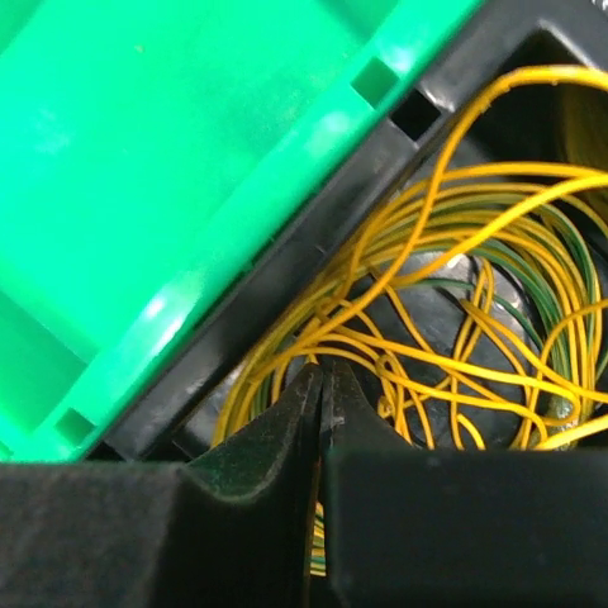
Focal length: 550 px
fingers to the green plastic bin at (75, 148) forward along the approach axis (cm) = 7.1
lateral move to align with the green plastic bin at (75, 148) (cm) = left: 8.0
